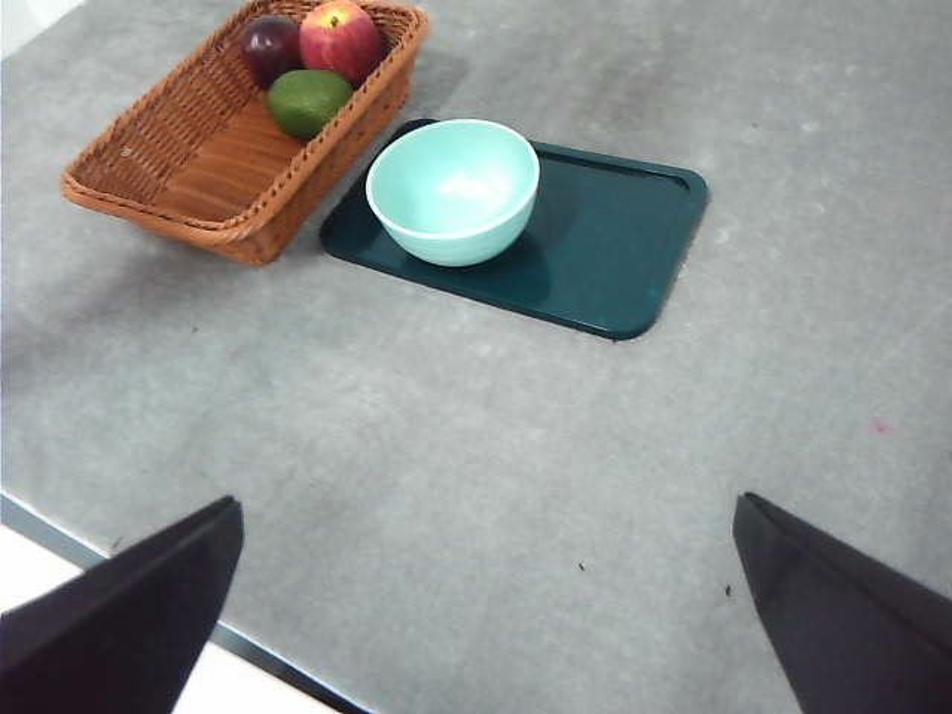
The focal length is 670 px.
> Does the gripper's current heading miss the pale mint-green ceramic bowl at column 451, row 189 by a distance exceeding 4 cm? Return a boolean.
False
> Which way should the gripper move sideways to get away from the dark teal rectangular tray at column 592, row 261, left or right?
left
